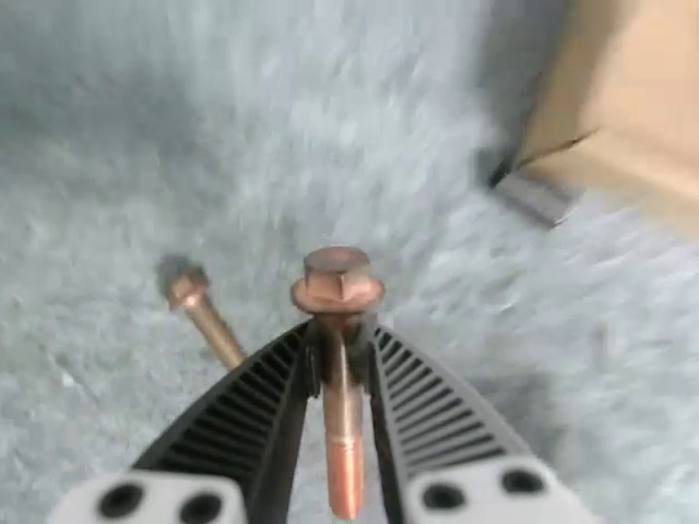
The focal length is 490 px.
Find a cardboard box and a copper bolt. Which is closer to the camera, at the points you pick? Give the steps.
Cardboard box: pixel (623, 73), depth ≈ 17.7 cm
Copper bolt: pixel (188, 288), depth ≈ 19.8 cm
Comparison: 17.7 < 19.8
Closer to the camera: cardboard box
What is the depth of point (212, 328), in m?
0.204
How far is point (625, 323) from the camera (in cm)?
23.4
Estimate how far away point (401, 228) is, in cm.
21.7
